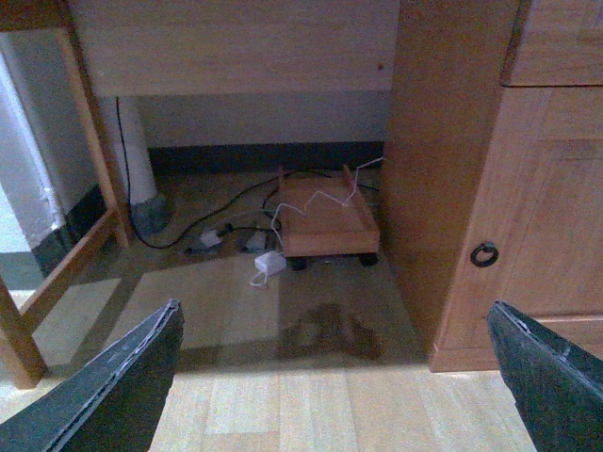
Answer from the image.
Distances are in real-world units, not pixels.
From point (x=114, y=423) to point (x=253, y=417) it is 65.3 cm.
Looking through the camera, point (x=217, y=321) is about 84.8 cm away.
The distance between the camera and point (x=390, y=327) comes out to 82.5 cm.
Point (x=30, y=209) appears at a camera distance of 86.9 cm.
